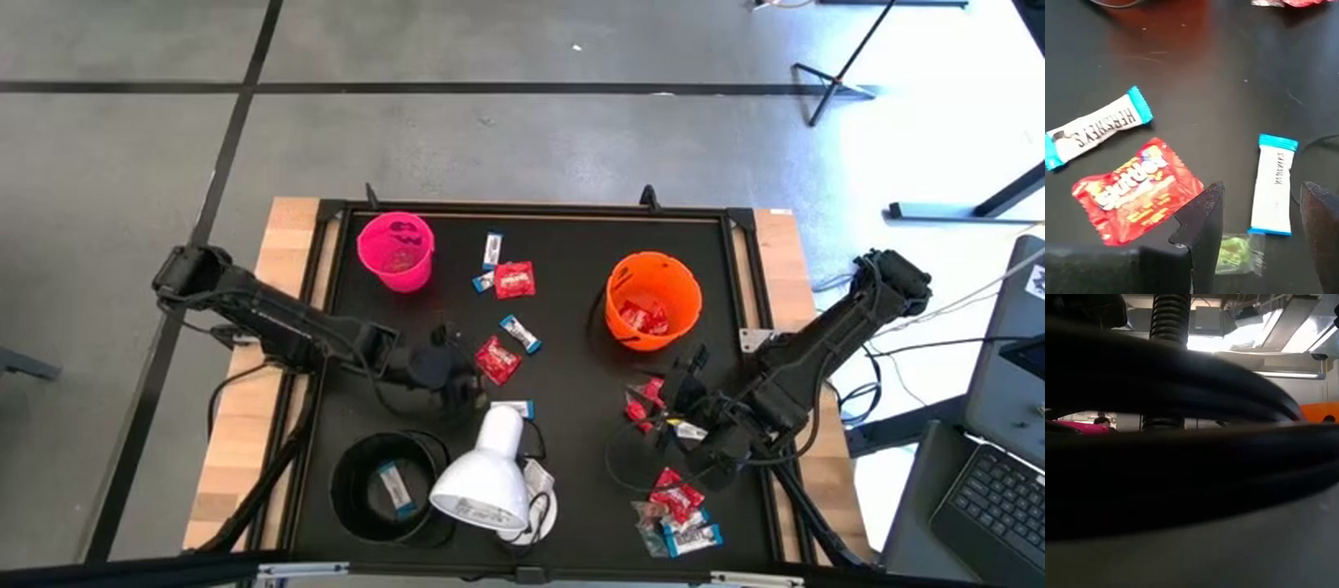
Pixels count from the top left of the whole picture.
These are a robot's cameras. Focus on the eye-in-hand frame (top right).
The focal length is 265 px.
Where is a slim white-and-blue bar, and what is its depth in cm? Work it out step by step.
Location: (1273, 184)
Edge pixels: (1269, 234), (1280, 137)
Size in pixels = √((1280 − 1269)² + (234 − 137)²) = 98 px
Actual size ≈ 8.3 cm
Distance = focal length × actual size ÷ size in pixels = 265 × 8.3 ÷ 98 = 22.4 cm
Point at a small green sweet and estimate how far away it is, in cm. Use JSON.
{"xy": [1239, 252], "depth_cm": 18.5}
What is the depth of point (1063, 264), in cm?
3.6
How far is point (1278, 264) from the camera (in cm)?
19.8
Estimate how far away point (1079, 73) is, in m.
0.257
